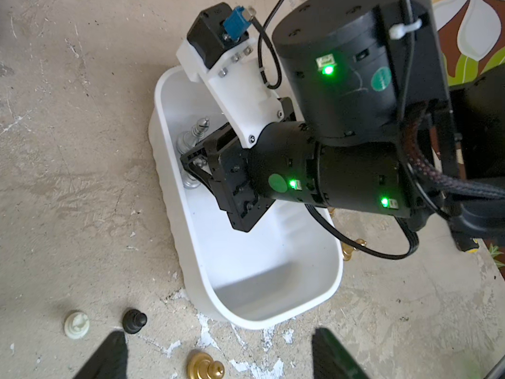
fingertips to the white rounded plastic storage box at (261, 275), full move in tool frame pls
Right: 4.0 cm / down: 16.6 cm / forward: 19.6 cm
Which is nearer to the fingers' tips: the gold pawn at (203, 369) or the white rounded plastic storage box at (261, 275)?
The gold pawn
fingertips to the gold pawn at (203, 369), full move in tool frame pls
Left: 1.7 cm / down: 17.5 cm / forward: 10.5 cm
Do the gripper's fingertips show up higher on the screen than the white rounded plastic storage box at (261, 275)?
No
